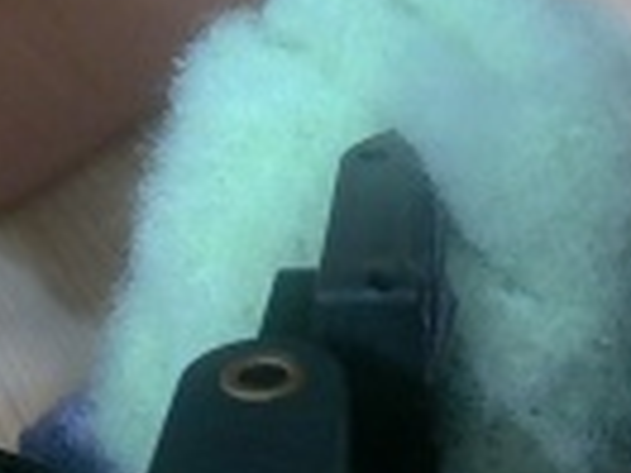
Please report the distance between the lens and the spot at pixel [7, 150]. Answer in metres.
0.254

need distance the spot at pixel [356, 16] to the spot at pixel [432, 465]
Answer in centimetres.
3.8

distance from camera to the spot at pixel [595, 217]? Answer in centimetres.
8.4

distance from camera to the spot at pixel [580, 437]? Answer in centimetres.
8.6

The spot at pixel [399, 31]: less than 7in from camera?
yep

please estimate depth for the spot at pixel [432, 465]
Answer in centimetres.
7.9

